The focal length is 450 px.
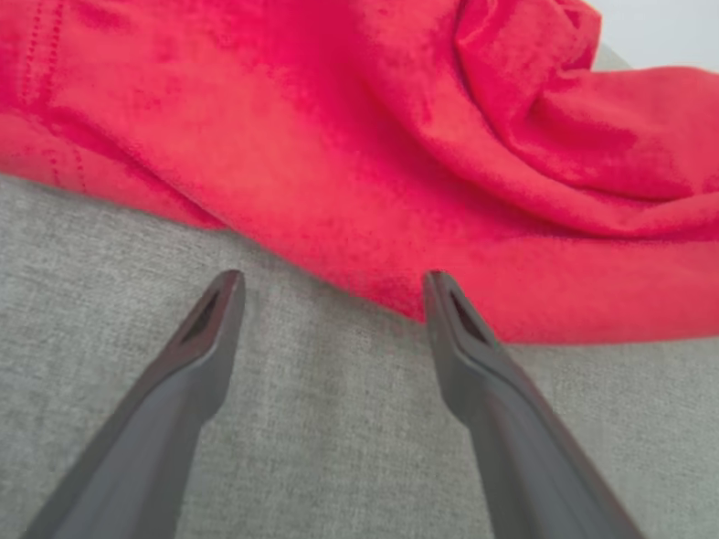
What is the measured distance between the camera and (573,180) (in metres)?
0.147

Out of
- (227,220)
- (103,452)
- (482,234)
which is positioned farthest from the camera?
(482,234)

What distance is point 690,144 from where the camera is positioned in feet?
0.465

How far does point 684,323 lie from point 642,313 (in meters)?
0.013

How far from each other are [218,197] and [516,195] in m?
0.086

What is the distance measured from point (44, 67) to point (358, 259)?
0.298 feet

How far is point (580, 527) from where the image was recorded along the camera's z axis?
5.7 cm

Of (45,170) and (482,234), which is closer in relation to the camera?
(45,170)

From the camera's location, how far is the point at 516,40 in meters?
0.136

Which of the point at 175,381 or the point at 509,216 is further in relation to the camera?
the point at 509,216

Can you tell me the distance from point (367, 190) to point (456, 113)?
3.6cm

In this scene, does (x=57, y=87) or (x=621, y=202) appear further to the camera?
(x=621, y=202)

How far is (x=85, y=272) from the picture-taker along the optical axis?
9.6 centimetres

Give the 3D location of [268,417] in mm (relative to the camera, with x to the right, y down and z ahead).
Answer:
(-22, 36, 108)

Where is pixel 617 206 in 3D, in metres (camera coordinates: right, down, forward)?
(0.080, -0.020, 0.144)

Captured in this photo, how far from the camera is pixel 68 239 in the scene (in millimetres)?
95

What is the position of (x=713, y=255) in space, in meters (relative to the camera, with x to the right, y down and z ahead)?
(0.106, -0.004, 0.140)

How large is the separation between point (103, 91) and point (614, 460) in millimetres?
199

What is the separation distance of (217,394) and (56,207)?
5.9 cm

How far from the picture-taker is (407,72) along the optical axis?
0.394 ft

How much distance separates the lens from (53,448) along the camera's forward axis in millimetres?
85

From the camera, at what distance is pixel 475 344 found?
3.19 inches

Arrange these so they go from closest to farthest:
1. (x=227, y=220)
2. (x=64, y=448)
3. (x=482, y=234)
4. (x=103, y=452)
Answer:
1. (x=103, y=452)
2. (x=64, y=448)
3. (x=227, y=220)
4. (x=482, y=234)
